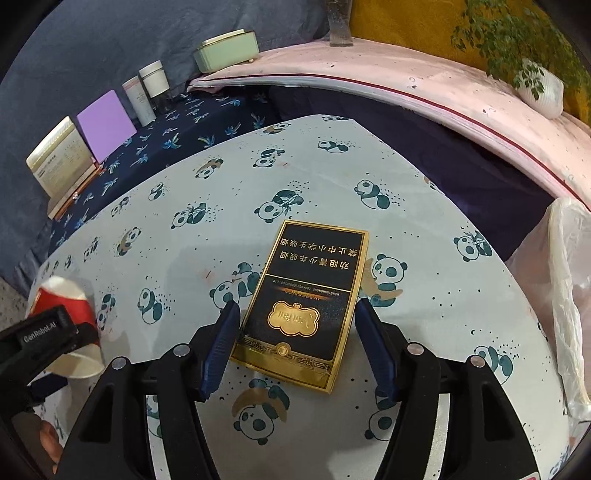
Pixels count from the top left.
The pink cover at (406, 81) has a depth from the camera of 22.7 centimetres.
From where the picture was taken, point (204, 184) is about 21.1 centimetres away.
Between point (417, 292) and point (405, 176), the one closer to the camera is point (417, 292).
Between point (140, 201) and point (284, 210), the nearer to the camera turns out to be point (284, 210).
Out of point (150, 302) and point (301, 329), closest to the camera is point (301, 329).
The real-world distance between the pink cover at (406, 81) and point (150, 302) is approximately 38.5 centimetres.
